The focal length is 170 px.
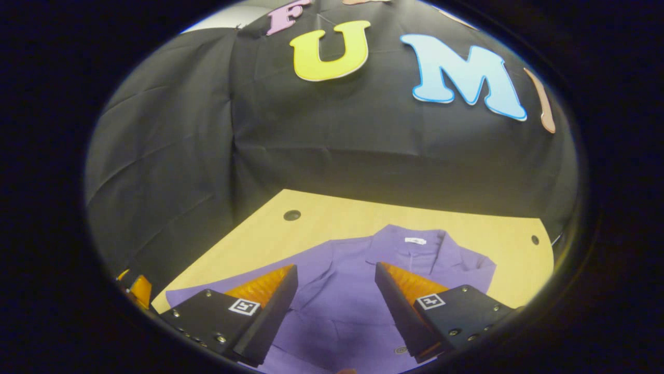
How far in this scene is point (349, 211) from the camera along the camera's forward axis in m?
0.499

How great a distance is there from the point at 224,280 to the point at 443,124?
0.670 m

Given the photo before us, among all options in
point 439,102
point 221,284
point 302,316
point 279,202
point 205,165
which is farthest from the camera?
point 205,165

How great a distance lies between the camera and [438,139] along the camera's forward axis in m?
0.356

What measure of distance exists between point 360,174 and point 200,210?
2.818ft

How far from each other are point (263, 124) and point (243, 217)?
655mm

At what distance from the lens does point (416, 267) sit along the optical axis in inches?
10.90

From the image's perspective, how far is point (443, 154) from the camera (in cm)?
36.6

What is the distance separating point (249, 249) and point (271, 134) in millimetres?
488

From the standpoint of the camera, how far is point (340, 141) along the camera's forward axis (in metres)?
0.492

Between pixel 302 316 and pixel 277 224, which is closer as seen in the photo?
pixel 302 316

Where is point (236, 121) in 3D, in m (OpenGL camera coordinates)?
(-0.486, 0.403, -0.674)

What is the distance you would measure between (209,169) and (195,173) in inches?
3.47

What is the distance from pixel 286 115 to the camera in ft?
1.737

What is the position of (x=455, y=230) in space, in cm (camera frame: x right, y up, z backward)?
(33.3, -12.1, -35.0)

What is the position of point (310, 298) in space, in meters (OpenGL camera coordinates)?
(-0.036, -0.203, -0.225)

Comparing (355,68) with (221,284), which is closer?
(221,284)

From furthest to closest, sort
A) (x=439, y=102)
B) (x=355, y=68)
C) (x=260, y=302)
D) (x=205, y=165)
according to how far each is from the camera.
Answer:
(x=205, y=165), (x=355, y=68), (x=439, y=102), (x=260, y=302)

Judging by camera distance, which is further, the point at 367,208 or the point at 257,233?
the point at 367,208

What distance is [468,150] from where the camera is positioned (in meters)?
0.324

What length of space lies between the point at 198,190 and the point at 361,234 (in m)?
0.843

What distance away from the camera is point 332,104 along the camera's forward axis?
0.446 meters

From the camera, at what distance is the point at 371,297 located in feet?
0.751
